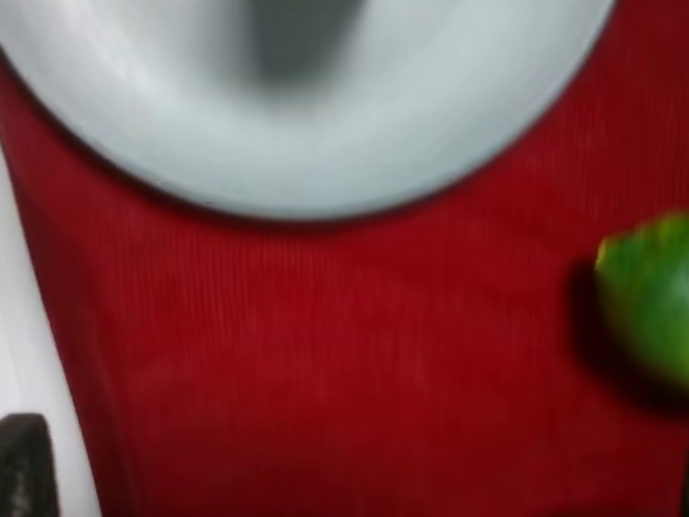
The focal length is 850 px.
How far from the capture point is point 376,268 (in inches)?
12.55

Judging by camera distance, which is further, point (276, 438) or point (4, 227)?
point (4, 227)

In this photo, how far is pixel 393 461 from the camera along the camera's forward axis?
0.334 meters

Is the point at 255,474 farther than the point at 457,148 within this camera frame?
Yes

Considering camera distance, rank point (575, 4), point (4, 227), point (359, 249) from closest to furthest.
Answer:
point (575, 4) < point (359, 249) < point (4, 227)

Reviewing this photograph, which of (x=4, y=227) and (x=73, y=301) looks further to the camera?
(x=4, y=227)

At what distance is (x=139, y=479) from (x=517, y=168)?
0.186m

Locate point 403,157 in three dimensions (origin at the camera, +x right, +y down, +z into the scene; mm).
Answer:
(20, -35, 296)

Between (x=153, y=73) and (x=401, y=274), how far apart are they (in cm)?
11.5

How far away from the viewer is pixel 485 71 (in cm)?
29.6

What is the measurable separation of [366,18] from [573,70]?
0.073 metres

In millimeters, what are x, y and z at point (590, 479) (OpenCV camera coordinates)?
(98, 88, 341)

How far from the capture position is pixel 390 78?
29.7 centimetres

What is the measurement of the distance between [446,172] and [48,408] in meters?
0.308

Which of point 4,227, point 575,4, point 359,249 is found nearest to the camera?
point 575,4

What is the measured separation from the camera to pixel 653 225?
0.290m

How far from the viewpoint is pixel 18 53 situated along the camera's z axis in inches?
10.75

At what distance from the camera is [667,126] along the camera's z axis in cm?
31.6

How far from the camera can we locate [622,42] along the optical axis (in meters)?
0.309

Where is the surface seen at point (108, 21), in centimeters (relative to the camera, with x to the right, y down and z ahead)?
(-7.9, -7.9, 28.5)

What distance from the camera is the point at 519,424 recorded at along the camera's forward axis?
0.335 metres

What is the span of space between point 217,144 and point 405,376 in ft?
0.373

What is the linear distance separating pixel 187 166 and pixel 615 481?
0.208 m
